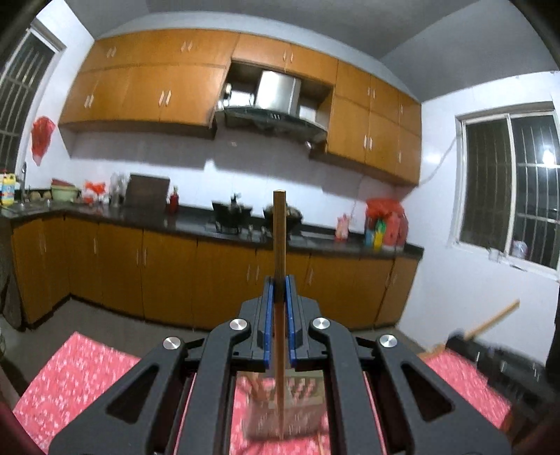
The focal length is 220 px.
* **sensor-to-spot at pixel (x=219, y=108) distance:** 4.4 ft
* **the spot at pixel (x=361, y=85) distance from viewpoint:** 5.2 ft
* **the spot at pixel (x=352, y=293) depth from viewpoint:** 5.3 ft
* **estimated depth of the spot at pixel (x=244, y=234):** 4.8 ft
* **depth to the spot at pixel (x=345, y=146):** 5.4 ft
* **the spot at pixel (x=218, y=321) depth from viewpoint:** 4.6 ft
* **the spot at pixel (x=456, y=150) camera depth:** 4.6 ft
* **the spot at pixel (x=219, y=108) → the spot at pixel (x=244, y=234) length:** 3.1 ft
